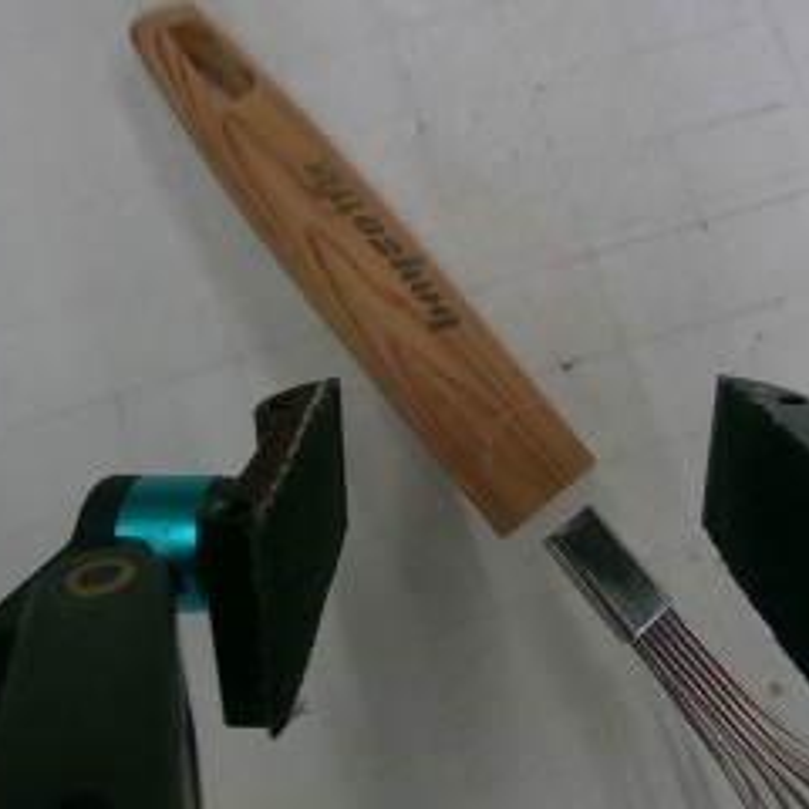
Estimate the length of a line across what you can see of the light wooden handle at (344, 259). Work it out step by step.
Physical size: about 2.0 cm
Endpoints: (303, 293), (395, 218)
Size in the image = sqrt((395 - 303)^2 + (293 - 218)^2) = 119 px
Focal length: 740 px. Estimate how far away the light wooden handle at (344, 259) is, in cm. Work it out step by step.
Distance = focal length * physical size / size in the image = 740 * 2.0 / 119 = 12.4 cm
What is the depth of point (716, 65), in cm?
15.1
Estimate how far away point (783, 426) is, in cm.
8.2
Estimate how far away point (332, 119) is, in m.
0.147
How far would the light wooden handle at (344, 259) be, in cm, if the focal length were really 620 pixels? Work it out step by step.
Distance = focal length * physical size / size in the image = 620 * 2.0 / 119 = 10.4 cm
